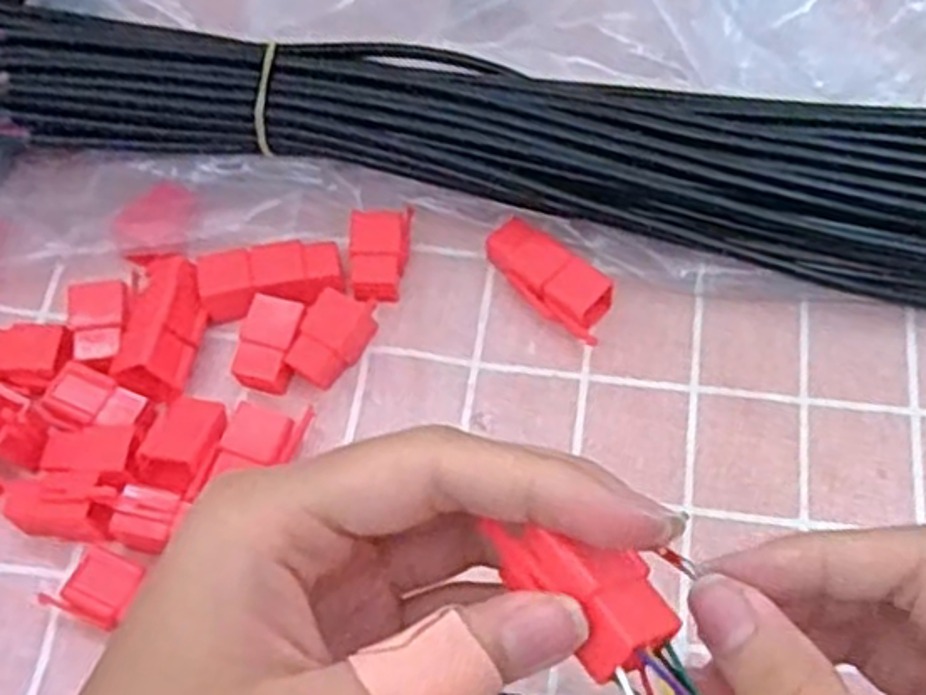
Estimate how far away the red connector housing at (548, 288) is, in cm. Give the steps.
Edges: (489, 234), (604, 316)
Real size ≈ 5.1 cm
Size in pixels = √((604 - 489)² + (316 - 234)²) = 141 px
Focal length ≈ 1040 px
Distance = focal length · real size / size in pixels = 1040 · 5.1 / 141 = 37.6 cm
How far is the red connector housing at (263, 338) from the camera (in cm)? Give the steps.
Edges: (275, 295), (257, 390)
Real size ≈ 3.4 cm
Size in pixels = √((275 - 257)² + (390 - 295)²) = 97 px
Distance = focal length · real size / size in pixels = 1040 · 3.4 / 97 = 36.5 cm
